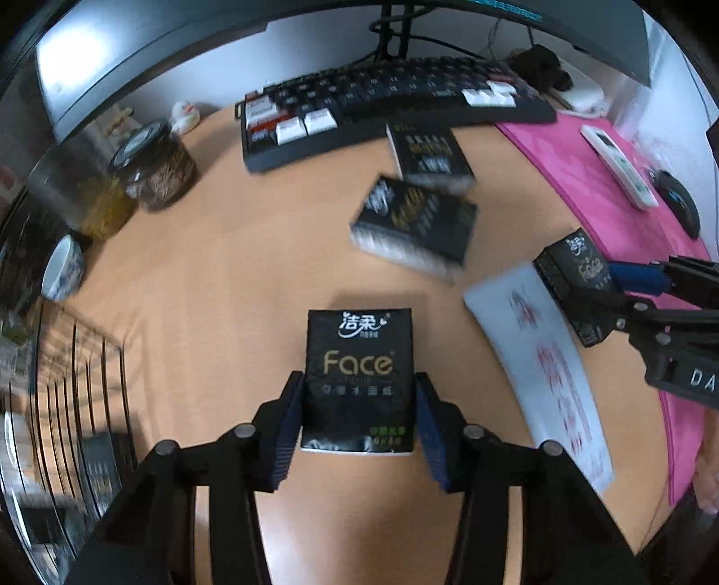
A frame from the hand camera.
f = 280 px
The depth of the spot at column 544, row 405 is 0.110 m.
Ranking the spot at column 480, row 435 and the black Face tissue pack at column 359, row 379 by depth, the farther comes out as the black Face tissue pack at column 359, row 379.
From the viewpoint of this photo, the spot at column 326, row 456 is 0.115 m away.
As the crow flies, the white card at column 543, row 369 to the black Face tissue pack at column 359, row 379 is 0.096 m.
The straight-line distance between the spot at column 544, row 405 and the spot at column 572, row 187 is 0.162 m.
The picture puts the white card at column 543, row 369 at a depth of 0.117 m.
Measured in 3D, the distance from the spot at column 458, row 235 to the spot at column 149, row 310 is 0.209 m.
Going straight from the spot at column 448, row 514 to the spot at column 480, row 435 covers 0.063 m.
